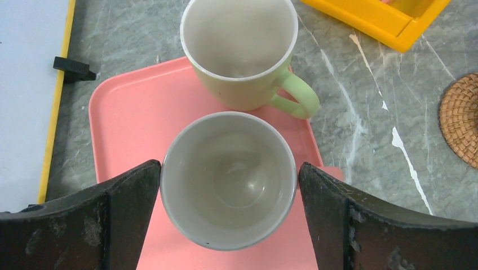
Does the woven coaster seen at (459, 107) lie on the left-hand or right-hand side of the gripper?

Right, judging by the image.

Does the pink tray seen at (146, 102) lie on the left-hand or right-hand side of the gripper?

Left, judging by the image.

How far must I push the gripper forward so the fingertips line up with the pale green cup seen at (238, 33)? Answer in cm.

About 12.5 cm along the axis.

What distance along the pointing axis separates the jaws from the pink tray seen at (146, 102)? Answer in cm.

About 11.6 cm, forward only.

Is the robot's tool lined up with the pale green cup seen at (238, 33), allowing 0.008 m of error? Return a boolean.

false

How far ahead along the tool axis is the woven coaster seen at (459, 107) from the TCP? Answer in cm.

Looks like 9.5 cm.

